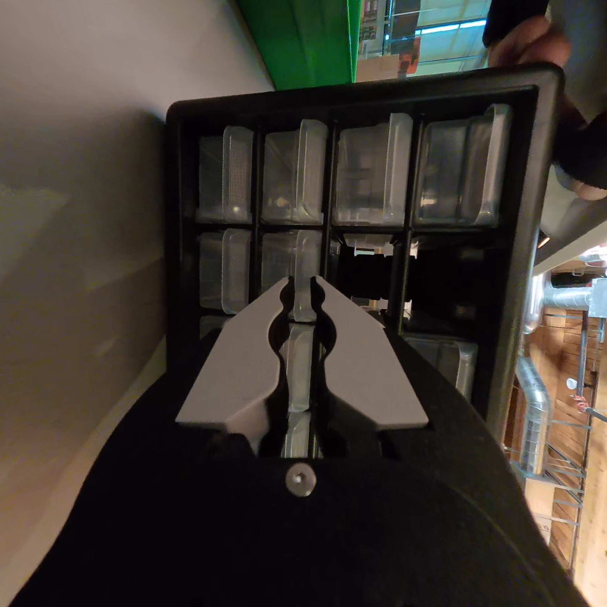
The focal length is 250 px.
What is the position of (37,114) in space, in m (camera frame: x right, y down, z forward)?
(-0.109, -0.077, 0.104)

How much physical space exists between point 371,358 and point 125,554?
69mm

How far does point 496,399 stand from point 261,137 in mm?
198

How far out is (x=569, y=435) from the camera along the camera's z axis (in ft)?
10.44

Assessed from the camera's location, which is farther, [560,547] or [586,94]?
[560,547]

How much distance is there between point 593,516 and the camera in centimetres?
240.9

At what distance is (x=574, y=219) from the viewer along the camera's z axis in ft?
0.48

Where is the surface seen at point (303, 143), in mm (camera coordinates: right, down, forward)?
(0, -89, 142)

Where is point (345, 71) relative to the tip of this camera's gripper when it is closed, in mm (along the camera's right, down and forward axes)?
(46, -247, 135)

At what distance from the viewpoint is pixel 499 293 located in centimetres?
12.9

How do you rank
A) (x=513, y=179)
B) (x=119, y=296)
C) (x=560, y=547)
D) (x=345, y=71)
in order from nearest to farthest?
(x=513, y=179) < (x=119, y=296) < (x=345, y=71) < (x=560, y=547)

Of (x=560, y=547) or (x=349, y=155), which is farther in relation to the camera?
(x=560, y=547)

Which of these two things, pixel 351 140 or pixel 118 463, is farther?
pixel 351 140

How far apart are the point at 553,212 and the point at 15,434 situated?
0.949 ft

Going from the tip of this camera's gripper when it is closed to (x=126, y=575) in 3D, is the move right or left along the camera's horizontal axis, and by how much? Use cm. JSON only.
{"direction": "left", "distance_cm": 2.7}

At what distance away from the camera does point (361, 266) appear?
16.8cm

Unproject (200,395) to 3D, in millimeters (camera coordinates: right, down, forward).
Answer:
(-28, 25, 69)

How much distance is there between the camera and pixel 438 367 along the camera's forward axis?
14.5 cm

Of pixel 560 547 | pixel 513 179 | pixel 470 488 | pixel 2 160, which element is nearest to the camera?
pixel 470 488

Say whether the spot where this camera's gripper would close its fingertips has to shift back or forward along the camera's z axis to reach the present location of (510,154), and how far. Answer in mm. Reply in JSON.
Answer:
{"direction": "back", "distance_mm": 28}

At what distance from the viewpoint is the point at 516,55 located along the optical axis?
0.411 feet

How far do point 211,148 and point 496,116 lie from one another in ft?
0.52

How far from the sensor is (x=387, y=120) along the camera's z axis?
0.14m

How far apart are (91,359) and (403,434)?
0.503 ft

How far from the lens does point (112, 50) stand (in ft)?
0.43

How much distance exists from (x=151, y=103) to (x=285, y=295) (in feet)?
0.49

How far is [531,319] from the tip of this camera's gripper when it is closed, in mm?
3408
